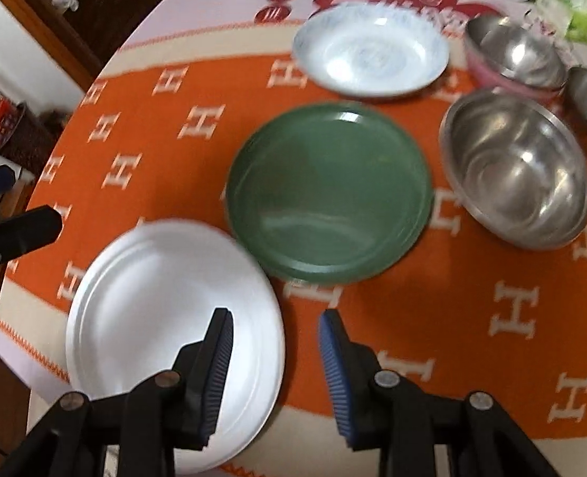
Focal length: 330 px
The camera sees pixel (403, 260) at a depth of 250 millimeters.
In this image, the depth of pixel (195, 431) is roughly 63 millimeters.
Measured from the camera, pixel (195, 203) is 306 millimeters away.
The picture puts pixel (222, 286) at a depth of 261 millimeters.
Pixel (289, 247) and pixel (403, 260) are 94 millimeters apart.
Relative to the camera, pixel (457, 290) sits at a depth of 233 millimeters.
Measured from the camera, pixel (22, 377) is 276 millimeters away.
